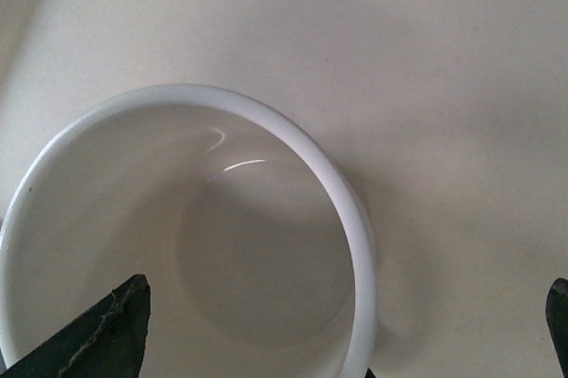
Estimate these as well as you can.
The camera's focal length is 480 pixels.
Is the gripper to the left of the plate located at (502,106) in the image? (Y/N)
Y
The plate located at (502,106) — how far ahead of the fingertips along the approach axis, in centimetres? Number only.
9.6
